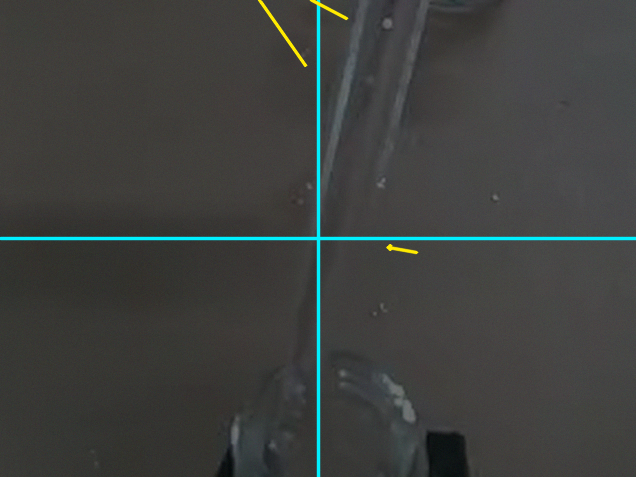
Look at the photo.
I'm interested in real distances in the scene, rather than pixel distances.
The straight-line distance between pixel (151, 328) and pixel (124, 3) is 17.2 centimetres.
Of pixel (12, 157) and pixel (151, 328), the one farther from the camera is pixel (12, 157).
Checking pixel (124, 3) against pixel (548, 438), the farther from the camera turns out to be pixel (124, 3).
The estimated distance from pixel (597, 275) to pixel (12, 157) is 23.7 centimetres.
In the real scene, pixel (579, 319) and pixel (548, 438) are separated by 4.5 centimetres, point to point.
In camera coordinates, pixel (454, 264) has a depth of 31.0 centimetres.
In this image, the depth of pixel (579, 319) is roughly 29.2 centimetres.
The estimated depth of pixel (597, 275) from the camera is 30.0 centimetres.
